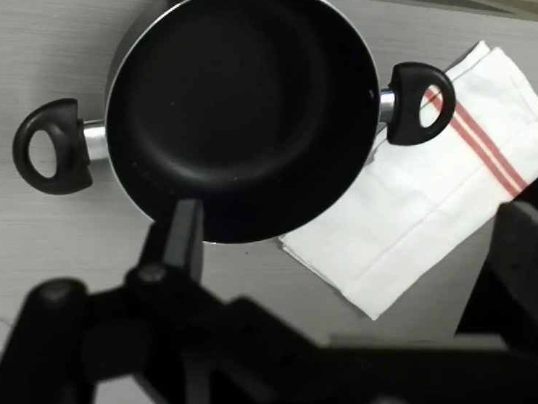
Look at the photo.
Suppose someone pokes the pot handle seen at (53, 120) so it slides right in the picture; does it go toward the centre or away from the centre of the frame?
toward the centre
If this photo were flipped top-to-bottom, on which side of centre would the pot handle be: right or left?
left
